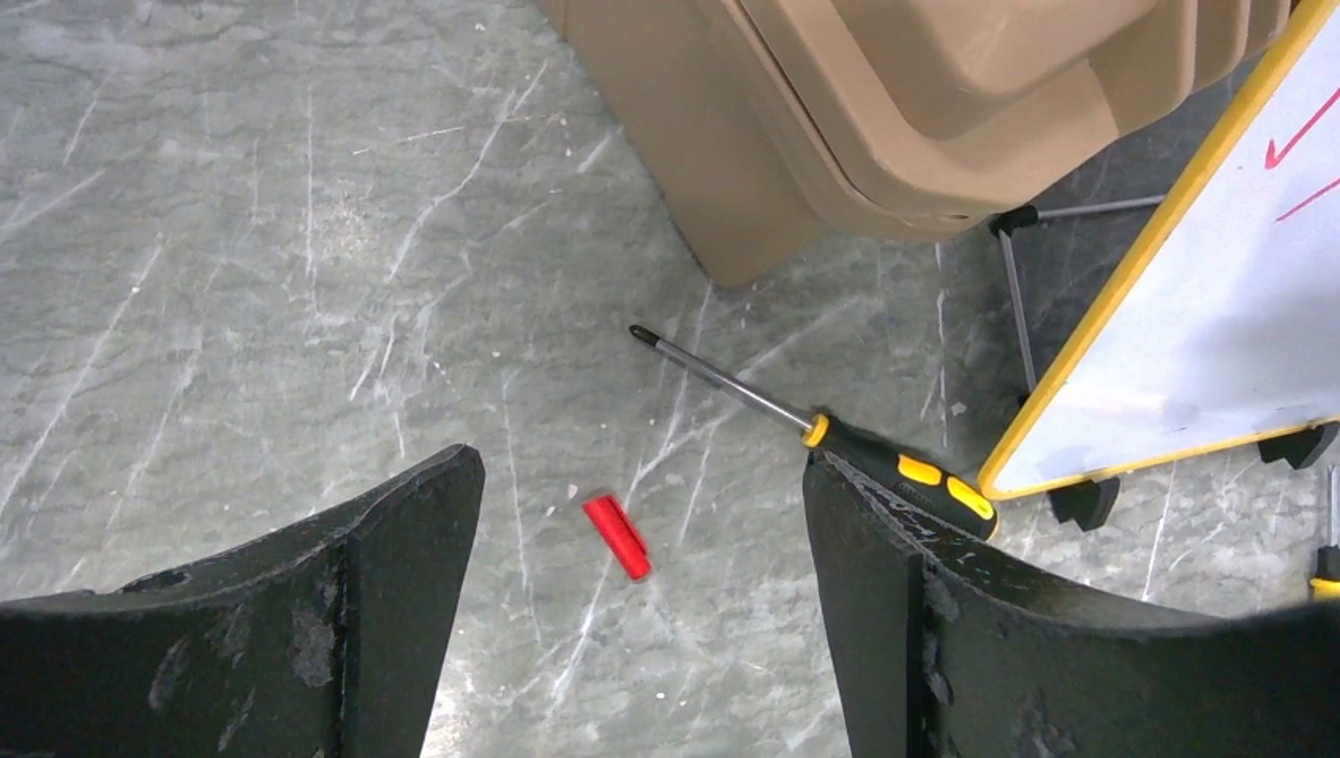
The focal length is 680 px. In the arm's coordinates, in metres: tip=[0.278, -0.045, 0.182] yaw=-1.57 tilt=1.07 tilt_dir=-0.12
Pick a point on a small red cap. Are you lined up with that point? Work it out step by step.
Small red cap: at (602, 509)
Spot straight below the gripper: (574, 480)
Error right in the image ≈ 0.013 m
Error up in the image ≈ -0.012 m
Image right, in the arm's axes = (cos(yaw), sin(yaw)) = (cos(-1.57), sin(-1.57)) = (0.001, -1.000)
Image up, in the arm's axes = (-sin(yaw), cos(yaw)) = (1.000, 0.001)
Move = error right × image right + error up × image up = 0.013 × (0.001, -1.000) + (-0.012) × (1.000, 0.001) = (-0.012, -0.013) m
New position = tip + move = (0.278, -0.045) + (-0.012, -0.013) = (0.266, -0.058) m
Distance to move = √((-0.012)² + (-0.013)²) = 0.018 m
Lined up (within 0.02 m)? 0.018 < 0.02, so yes
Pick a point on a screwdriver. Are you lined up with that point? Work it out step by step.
Screwdriver: at (933, 490)
Spot straight below the gripper: (574, 480)
Error right in the image ≈ 0.165 m
Error up in the image ≈ -0.002 m
Image right, in the arm's axes = (cos(yaw), sin(yaw)) = (cos(-1.57), sin(-1.57)) = (0.001, -1.000)
Image up, in the arm's axes = (-sin(yaw), cos(yaw)) = (1.000, 0.001)
Move = error right × image right + error up × image up = 0.165 × (0.001, -1.000) + (-0.002) × (1.000, 0.001) = (-0.002, -0.165) m
New position = tip + move = (0.278, -0.045) + (-0.002, -0.165) = (0.276, -0.210) m
Distance to move = √((-0.002)² + (-0.165)²) = 0.165 m
Lined up (within 0.02 m)? 0.165 ≥ 0.02, so no
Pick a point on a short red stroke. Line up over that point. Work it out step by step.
Short red stroke: at (1272, 157)
Spot straight below the gripper: (574, 480)
Error right in the image ≈ 0.184 m
Error up in the image ≈ 0.094 m
Image right, in the arm's axes = (cos(yaw), sin(yaw)) = (cos(-1.57), sin(-1.57)) = (0.001, -1.000)
Image up, in the arm's axes = (-sin(yaw), cos(yaw)) = (1.000, 0.001)
Move = error right × image right + error up × image up = 0.184 × (0.001, -1.000) + 0.094 × (1.000, 0.001) = (0.094, -0.184) m
New position = tip + move = (0.278, -0.045) + (0.094, -0.184) = (0.372, -0.229) m
Distance to move = √(0.094² + (-0.184)²) = 0.207 m
Lined up already (within 0.02 m)? 0.207 ≥ 0.02, so no
